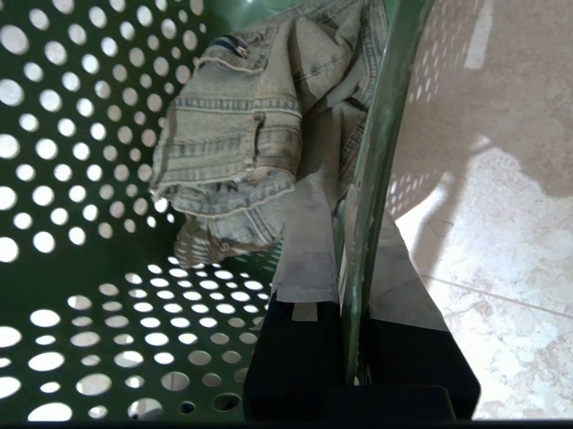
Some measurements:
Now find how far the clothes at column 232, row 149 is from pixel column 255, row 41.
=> Taking depth into account, pixel column 255, row 41 and the clothes at column 232, row 149 are 108mm apart.
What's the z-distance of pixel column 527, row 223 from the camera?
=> The camera sees pixel column 527, row 223 at a depth of 422mm.
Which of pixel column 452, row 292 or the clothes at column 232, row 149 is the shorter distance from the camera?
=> From the camera's viewpoint, the closer of pixel column 452, row 292 and the clothes at column 232, row 149 is the clothes at column 232, row 149.
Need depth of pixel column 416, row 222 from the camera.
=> The camera's distance to pixel column 416, row 222 comes out to 467mm.
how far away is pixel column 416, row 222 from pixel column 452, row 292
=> The distance separating pixel column 452, row 292 and pixel column 416, row 222 is roughly 101mm.
